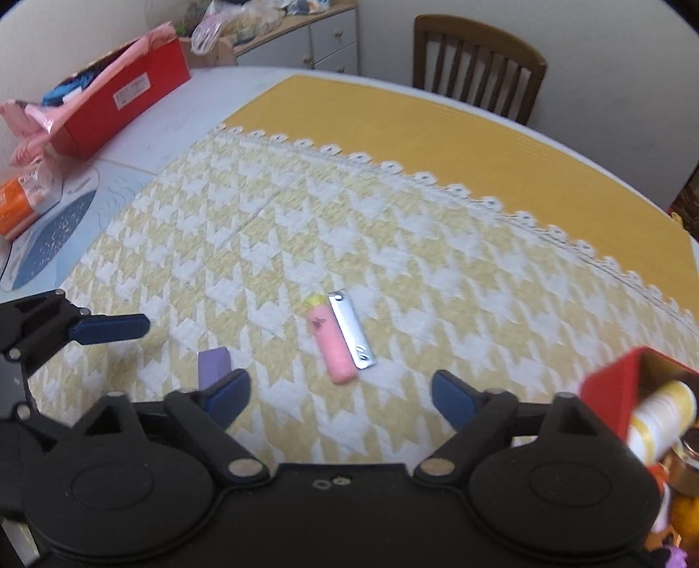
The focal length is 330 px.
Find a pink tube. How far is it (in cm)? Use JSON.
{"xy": [323, 326], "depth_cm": 20.6}
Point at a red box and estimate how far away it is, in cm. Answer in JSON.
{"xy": [127, 95], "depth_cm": 38.9}
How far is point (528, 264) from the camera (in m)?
0.238
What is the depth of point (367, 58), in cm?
91.7
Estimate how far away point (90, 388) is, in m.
0.201
